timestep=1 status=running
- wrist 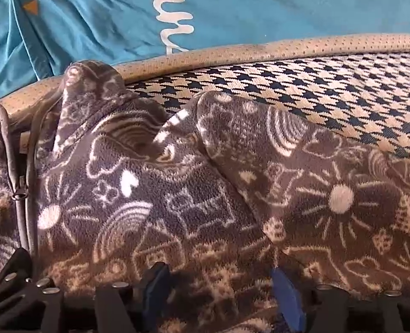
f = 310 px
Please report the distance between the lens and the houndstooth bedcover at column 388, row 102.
Its depth is about 10.9 inches.
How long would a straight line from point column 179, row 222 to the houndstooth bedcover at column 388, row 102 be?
My estimate is 9.5 inches.
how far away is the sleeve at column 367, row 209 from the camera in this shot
Somewhere near 6.8 inches.
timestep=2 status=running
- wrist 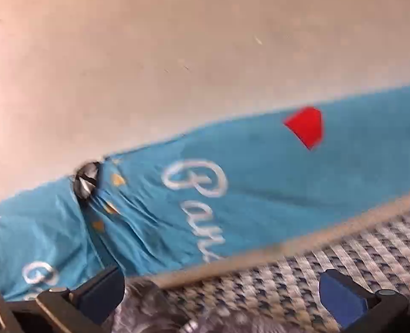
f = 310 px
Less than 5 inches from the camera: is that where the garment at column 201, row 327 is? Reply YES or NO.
NO
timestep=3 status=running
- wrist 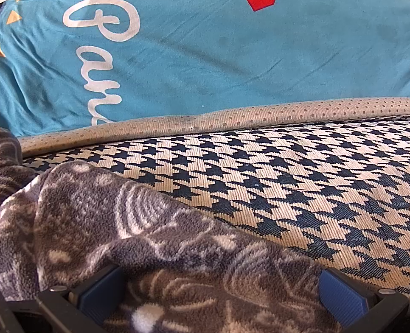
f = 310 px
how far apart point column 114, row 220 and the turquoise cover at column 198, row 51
I get 8.5 inches.
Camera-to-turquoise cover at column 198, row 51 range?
12.6 inches from the camera.
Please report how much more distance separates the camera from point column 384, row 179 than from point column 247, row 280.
Point column 384, row 179 is 3.1 inches farther back.
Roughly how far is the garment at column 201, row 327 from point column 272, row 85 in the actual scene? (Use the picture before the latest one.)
I get 14.9 inches.
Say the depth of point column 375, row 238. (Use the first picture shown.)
Approximately 6.8 inches.
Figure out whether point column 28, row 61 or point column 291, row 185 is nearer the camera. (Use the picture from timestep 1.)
Pretty sure it's point column 291, row 185.
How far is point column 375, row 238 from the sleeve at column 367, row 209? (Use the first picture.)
My estimate is 0.8 inches.
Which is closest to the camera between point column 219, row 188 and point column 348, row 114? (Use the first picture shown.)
I'd say point column 219, row 188.
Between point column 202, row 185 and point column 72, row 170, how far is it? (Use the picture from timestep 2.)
The distance is about 9.7 inches.
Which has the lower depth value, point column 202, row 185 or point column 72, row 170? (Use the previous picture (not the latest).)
The nearer one is point column 202, row 185.
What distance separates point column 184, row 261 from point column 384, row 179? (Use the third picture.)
Looks like 6.4 inches.
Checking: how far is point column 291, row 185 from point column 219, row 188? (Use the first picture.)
Roughly 1.8 inches in a straight line.
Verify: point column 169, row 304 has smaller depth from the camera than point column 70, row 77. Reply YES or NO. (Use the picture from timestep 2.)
YES
